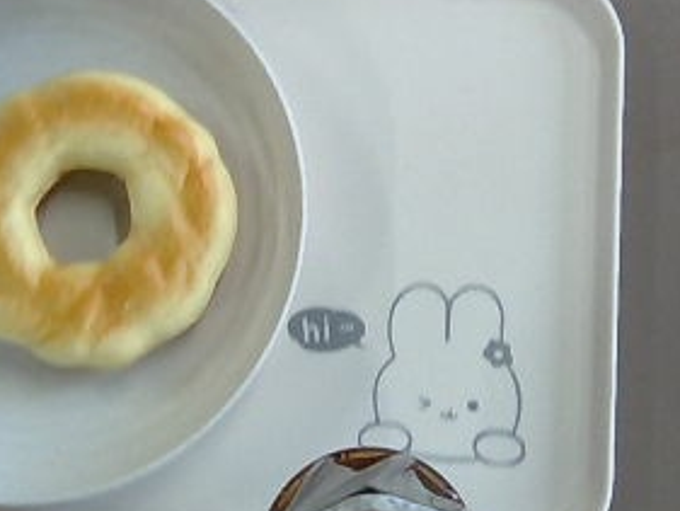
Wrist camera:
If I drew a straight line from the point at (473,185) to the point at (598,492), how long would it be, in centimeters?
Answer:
11.9 centimeters.
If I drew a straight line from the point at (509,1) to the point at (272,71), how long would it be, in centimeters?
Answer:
9.5 centimeters.
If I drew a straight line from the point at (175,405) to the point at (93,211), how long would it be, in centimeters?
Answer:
7.9 centimeters.
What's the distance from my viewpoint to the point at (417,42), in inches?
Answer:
16.8 inches.
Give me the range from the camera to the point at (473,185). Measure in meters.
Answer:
0.421 meters.
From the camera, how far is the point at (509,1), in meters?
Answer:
0.427 meters.
